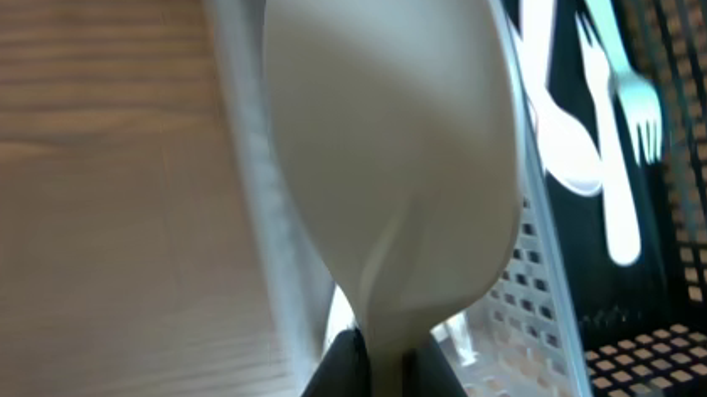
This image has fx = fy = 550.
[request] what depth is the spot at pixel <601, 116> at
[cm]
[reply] The camera is 32.2 cm from the spot at pixel <601, 116>.
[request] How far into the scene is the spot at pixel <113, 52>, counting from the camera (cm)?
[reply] 30.7 cm or so.
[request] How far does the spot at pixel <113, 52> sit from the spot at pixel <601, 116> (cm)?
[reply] Looks like 28.6 cm.
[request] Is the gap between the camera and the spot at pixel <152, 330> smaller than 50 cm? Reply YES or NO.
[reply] YES
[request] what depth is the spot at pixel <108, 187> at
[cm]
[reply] 30.7 cm.
